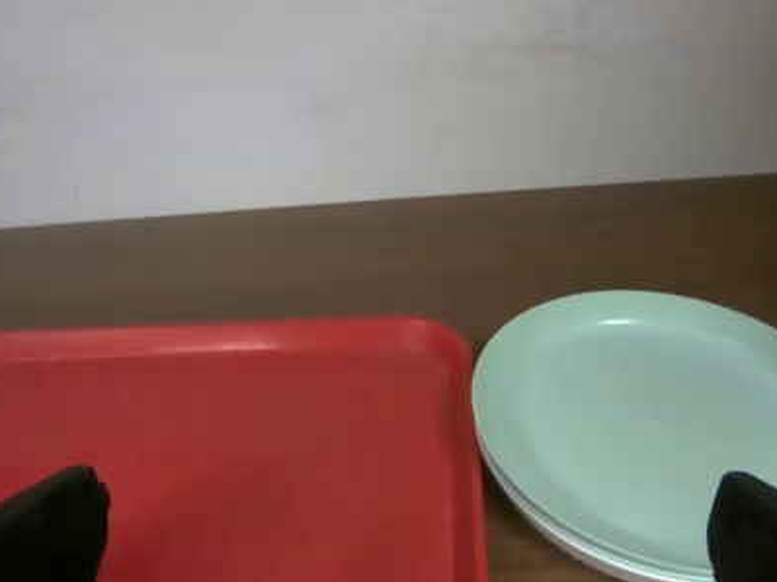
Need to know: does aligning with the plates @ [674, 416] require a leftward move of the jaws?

No

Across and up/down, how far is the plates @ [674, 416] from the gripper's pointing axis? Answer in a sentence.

To center the plates @ [674, 416] on the tool axis, the gripper moves 5.4in right and 5.2in down.

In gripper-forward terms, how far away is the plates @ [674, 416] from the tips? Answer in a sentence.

Along the tool axis, the plates @ [674, 416] sits beyond the tool tip by 7.6in.

